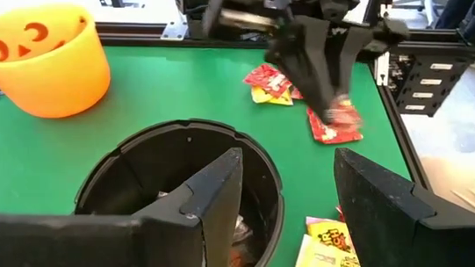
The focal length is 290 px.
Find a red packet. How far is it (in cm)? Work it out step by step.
Pixel: (264, 77)
Edges: (252, 71), (287, 88)
Apparent span = sqrt((287 - 252)**2 + (88 - 71)**2) = 39 px
Real span ~ 7.4 cm
Distance = focal length * real span / apparent span = 290 * 7.4 / 39 = 55.0 cm
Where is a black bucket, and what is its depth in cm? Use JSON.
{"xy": [173, 148], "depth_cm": 32.0}
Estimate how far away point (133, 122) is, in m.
0.471
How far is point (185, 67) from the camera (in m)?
0.572
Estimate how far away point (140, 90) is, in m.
0.524
